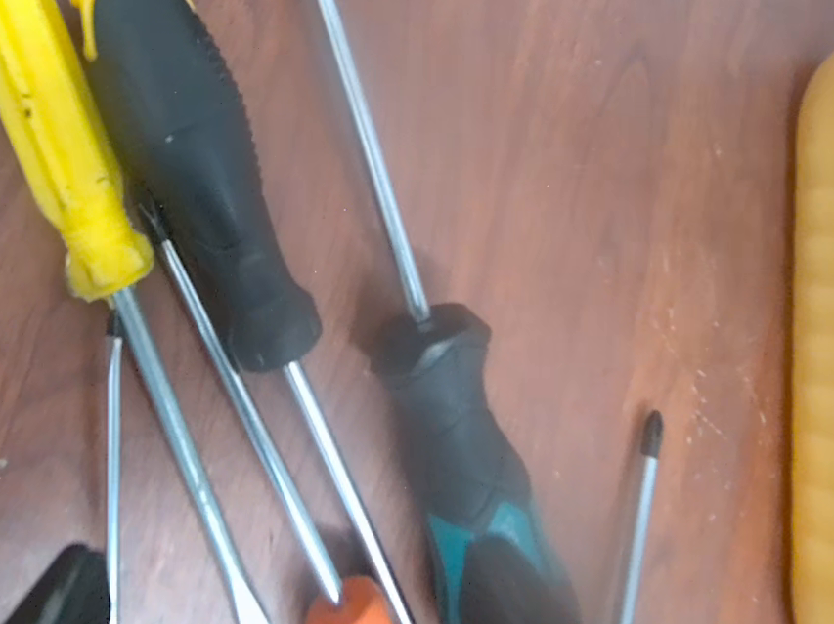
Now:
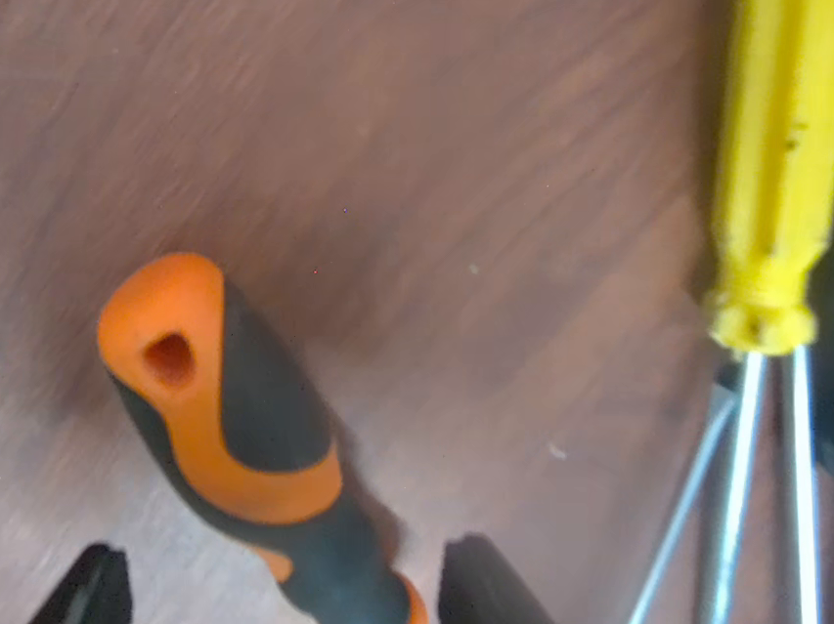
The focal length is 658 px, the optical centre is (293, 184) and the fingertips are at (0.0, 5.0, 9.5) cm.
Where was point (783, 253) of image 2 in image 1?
[73, 201]
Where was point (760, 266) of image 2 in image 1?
[68, 219]
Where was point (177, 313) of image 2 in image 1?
out of view
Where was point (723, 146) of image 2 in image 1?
[12, 134]
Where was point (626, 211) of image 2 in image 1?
out of view
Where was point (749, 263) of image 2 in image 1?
[63, 220]
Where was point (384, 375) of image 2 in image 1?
out of view
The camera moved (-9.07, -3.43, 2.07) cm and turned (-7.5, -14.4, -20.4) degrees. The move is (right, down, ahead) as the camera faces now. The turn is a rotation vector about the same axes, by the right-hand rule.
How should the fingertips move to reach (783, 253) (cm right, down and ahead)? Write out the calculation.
Same point in image 1: (73, 201)
Lens distortion: small
With the camera's turn undone = (73, 201) rotated by (7.5, 14.4, 20.4) degrees = (264, 71)
Shift in x = 264 - 783 = -519 px
Pixels from centre = 264 - 293 = -29 px
Depth = (focal length * move right - pixels from centre * move ahead) / shift = (658 * (-9.07) - (-29) * 2.07) / (-519) = (-5968.06 - (-60.03)) / (-519) = -5908.03 / (-519) = 11.4 cm
Right of the camera = (x - centre x) * depth / focal length = (783 - 293) * 11.4 / 658 = 8.5 cm
Down from the camera = (y - centre y) * depth / focal length = (253 - 184) * 11.4 / 658 = 1.2 cm
Offset = (right, down, depth) - fingertips = (8.5, 1.2, 11.4) - (0.0, 5.0, 9.5) = (8.5, -3.8, 1.9) cm
Would the fingertips close on that exact spot? no
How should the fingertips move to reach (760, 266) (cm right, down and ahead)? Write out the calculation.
Same point in image 1: (68, 219)
Lens distortion: small
With the camera's turn undone = (68, 219) rotated by (7.5, 14.4, 20.4) degrees = (254, 86)
Shift in x = 254 - 760 = -506 px
Pixels from centre = 254 - 293 = -39 px
Depth = (focal length * move right - pixels from centre * move ahead) / shift = (658 * (-9.07) - (-39) * 2.07) / (-506) = (-5968.06 - (-80.73)) / (-506) = -5887.33 / (-506) = 11.6 cm
Right of the camera ~ 8.3 cm
Down from the camera ~ 1.3 cm
Offset = (right, down, depth) - fingertips = (8.3, 1.3, 11.6) - (0.0, 5.0, 9.5) = (8.3, -3.7, 2.1) cm
Would the fingertips close on that exact spot? no
